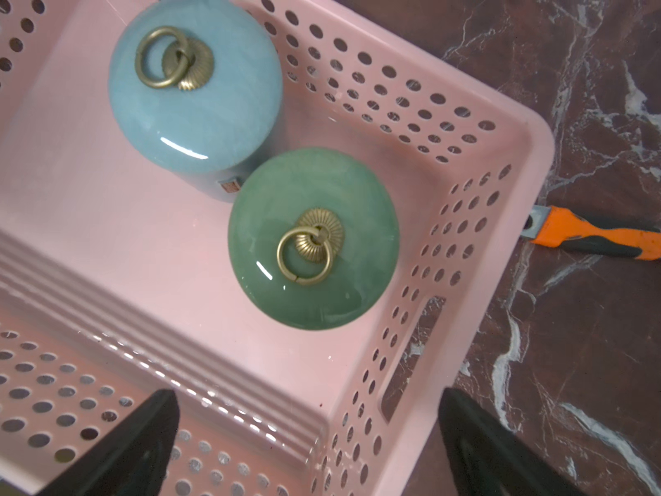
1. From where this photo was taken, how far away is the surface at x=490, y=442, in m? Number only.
0.075
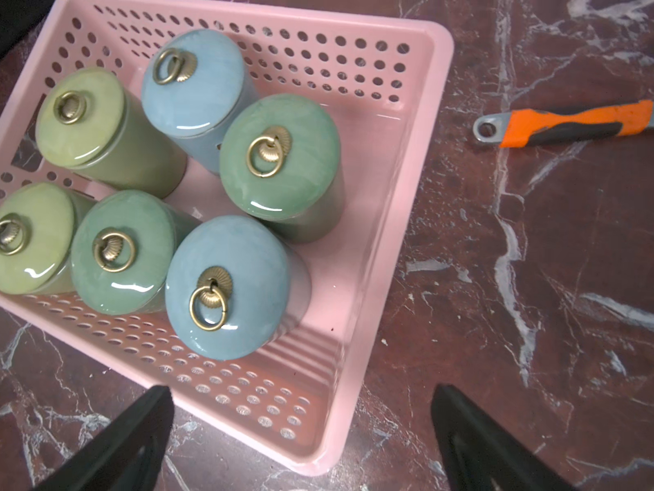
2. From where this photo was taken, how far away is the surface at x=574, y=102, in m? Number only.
0.246
